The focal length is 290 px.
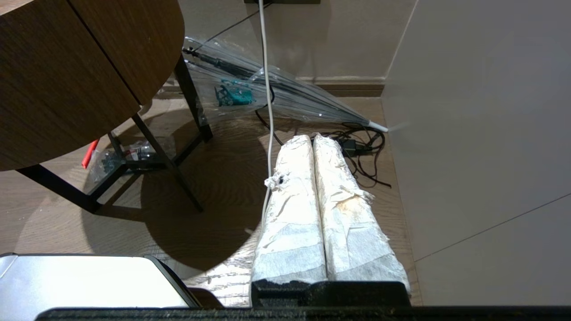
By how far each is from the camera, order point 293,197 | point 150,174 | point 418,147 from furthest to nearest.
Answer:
point 150,174 > point 418,147 > point 293,197

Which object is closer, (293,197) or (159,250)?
(293,197)

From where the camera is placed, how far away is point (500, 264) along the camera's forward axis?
378 millimetres

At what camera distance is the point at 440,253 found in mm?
535

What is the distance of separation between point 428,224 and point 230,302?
0.46 m

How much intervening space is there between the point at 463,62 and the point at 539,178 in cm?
21.5

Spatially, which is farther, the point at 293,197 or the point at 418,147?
the point at 418,147

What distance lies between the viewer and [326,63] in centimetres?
82.1

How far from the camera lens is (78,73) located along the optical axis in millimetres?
287

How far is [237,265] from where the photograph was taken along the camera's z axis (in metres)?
0.68

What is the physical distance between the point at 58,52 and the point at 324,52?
0.65 meters

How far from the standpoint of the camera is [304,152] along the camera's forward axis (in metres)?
0.10

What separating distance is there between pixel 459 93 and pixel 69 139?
0.56 m

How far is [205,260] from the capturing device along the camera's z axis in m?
0.69

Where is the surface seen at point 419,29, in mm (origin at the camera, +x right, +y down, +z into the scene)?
(287, -285, 596)

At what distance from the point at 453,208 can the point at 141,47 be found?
52.0 centimetres

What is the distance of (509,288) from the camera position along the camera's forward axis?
0.37 m

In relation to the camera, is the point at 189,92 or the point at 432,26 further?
the point at 189,92

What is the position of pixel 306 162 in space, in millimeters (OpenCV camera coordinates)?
(8, 0, 100)

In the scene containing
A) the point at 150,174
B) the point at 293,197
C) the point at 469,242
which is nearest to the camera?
the point at 293,197

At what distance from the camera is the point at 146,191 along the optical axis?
2.584 feet

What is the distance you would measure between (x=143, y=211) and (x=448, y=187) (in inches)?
28.17

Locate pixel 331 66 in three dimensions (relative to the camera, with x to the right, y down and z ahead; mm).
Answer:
(138, -284, 828)
